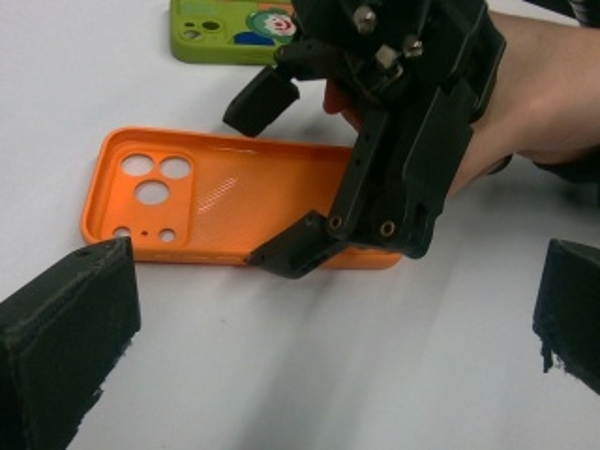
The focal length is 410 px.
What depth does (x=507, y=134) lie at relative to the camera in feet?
0.563

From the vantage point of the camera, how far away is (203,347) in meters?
0.163

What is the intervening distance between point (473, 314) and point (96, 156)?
206mm

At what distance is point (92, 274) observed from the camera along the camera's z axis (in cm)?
7.0

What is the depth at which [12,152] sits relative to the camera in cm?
20.3

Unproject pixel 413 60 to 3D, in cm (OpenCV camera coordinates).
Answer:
(3.9, -5.6, 13.8)

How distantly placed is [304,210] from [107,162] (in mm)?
102

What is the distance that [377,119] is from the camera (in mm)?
144

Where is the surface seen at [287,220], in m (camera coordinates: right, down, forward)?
(-0.006, -0.002, 0.205)

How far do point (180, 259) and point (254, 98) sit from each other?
0.092 meters

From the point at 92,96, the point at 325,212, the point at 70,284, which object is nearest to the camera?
the point at 70,284

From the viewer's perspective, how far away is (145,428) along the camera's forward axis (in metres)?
0.143

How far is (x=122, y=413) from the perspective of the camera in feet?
0.474

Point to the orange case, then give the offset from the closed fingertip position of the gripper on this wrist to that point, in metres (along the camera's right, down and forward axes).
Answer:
(212, 201), offset (-0.054, -0.018, 0.092)

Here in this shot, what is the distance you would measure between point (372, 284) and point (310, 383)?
5.6cm

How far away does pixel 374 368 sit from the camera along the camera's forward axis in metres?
0.170

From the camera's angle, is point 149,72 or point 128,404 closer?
point 128,404

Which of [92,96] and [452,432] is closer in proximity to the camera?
[452,432]
